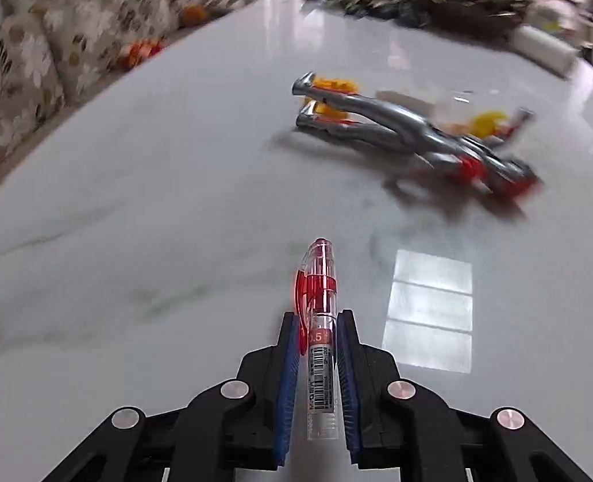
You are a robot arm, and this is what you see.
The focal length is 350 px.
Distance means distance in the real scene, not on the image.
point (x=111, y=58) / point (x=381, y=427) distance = 1.820m.
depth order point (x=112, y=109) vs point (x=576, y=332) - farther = Point (x=112, y=109).
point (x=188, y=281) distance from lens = 0.178m.
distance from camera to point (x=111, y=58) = 1.361m.
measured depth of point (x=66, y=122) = 0.307m.
